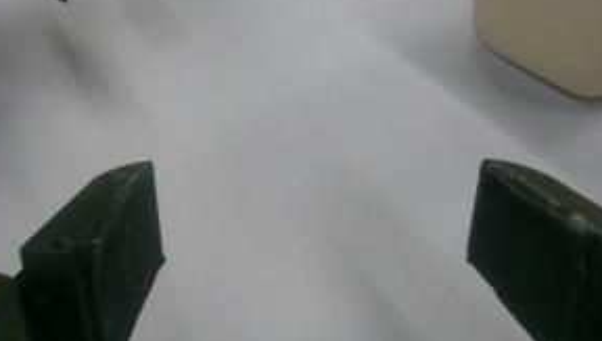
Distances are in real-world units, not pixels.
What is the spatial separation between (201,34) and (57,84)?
0.101 meters

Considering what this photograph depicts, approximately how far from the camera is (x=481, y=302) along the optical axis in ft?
0.517

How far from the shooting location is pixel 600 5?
16.3cm

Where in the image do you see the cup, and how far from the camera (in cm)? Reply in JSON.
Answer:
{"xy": [594, 15], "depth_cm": 16.6}

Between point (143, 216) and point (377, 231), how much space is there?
11.4 centimetres

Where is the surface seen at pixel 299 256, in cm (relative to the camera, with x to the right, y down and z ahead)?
(-0.1, 3.5, 18.4)

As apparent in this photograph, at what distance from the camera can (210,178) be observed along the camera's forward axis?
219 mm

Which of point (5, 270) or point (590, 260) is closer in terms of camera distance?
point (590, 260)

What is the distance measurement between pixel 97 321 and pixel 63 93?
261mm

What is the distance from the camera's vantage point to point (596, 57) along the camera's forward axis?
176mm

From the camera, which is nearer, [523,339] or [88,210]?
[88,210]

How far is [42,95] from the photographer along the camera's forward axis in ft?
0.958

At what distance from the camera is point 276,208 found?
20.0 centimetres

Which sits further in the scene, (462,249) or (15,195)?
(15,195)

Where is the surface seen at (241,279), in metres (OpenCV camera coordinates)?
(-0.025, 0.045, 0.183)

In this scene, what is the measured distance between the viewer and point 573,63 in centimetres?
18.5

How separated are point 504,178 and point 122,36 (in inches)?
11.33

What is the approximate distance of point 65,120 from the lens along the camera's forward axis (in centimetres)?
27.2
